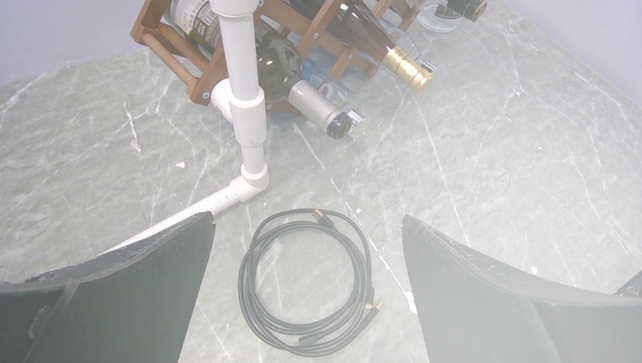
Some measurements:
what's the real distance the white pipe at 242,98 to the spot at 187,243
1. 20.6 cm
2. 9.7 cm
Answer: 1. 20.6 cm
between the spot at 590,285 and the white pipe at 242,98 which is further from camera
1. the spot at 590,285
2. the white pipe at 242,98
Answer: 1. the spot at 590,285
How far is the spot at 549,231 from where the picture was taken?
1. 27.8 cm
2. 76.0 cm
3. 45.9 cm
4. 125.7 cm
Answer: 3. 45.9 cm
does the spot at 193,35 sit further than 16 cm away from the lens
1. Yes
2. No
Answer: 1. Yes
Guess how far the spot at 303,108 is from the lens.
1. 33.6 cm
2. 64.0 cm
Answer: 1. 33.6 cm
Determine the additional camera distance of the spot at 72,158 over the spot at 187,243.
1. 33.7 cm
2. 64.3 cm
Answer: 1. 33.7 cm
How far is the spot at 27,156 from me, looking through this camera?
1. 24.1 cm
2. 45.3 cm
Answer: 2. 45.3 cm
